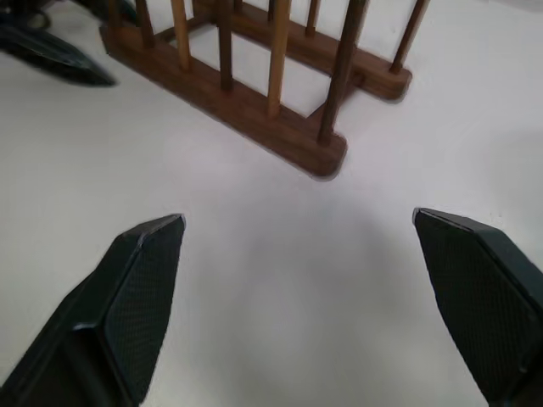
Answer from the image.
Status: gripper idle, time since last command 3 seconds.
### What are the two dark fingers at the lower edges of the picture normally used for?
They are used to grip and hold objects.

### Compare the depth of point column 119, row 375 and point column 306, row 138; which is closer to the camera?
point column 119, row 375

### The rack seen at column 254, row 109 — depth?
approx. 21.3 cm

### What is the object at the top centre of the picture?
It is a wooden rack with upright dowels, partly cut off by the top edge.

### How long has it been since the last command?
3 seconds

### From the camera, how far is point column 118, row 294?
approx. 6.1 cm

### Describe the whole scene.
A wooden rack with upright rods stands on a plain white surface, partly cut off at the top of the view. Two dark gripper fingers reach in from the lower left and lower right, with empty surface between them. A dark, blurry object is partly visible in the upper left corner.

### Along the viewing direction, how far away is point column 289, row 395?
approx. 12.8 cm

